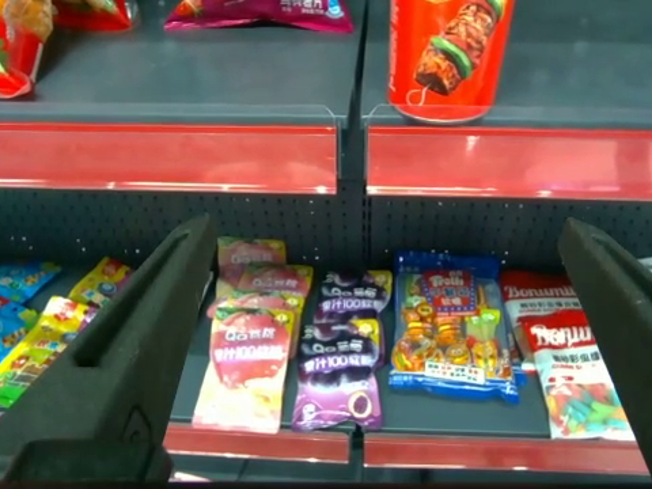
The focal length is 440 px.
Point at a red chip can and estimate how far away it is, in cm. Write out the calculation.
Pixel: (448, 33)
Edges: (390, 61), (501, 61)
Span in the image = 501 − 390 = 111 px
Actual span ≈ 6.1 cm
Distance = focal length × actual span ÷ span in the image = 440 × 6.1 ÷ 111 = 24.2 cm
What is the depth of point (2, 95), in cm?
28.1
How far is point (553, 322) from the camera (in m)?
0.603
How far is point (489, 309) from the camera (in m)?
0.630
